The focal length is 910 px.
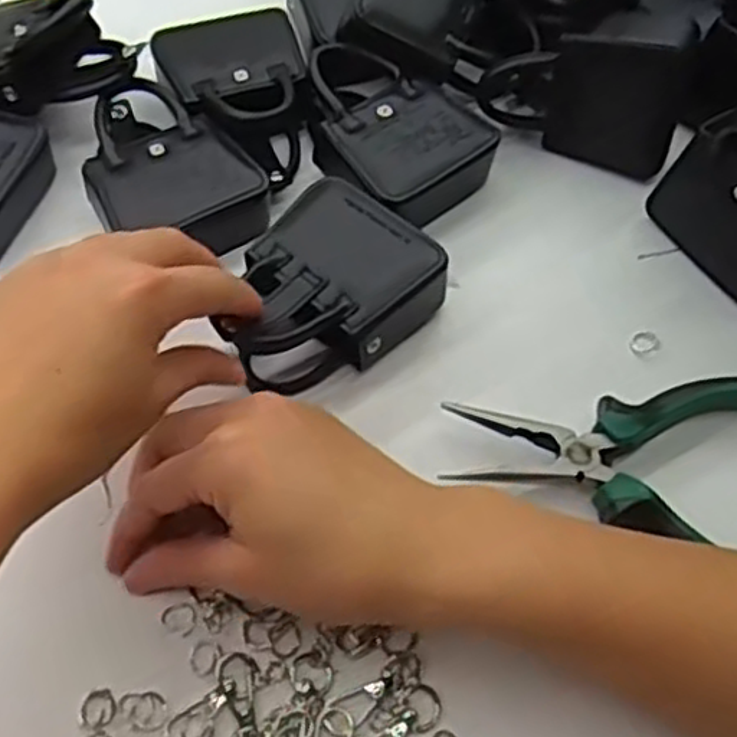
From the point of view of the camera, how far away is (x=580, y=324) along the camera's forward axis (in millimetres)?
443

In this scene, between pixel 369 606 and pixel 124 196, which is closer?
pixel 369 606

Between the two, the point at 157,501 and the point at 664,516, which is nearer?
the point at 157,501

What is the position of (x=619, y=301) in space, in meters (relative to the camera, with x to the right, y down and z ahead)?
(0.121, -0.033, 0.446)

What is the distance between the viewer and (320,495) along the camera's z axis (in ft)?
1.024

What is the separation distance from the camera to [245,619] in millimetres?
354

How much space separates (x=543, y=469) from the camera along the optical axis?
0.382m

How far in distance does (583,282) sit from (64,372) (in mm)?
267

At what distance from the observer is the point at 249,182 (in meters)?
0.421

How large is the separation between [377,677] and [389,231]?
0.186m

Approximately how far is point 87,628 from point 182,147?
0.719 feet

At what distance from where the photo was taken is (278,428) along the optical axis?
32.3 cm

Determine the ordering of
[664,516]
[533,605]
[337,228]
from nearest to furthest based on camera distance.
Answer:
[533,605], [664,516], [337,228]

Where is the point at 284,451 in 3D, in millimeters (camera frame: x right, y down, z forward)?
(-29, 28, 317)

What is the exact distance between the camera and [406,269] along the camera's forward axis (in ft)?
1.308

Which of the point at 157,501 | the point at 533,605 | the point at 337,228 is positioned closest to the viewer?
the point at 533,605

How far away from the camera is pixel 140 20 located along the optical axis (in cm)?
53.2

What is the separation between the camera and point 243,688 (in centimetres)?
34.0

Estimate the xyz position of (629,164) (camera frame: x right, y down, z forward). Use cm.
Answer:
(13.6, -10.7, 47.8)

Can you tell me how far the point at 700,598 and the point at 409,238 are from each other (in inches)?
7.39

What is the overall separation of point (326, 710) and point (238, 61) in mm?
308

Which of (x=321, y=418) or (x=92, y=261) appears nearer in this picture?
(x=92, y=261)

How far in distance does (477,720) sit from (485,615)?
0.066 m
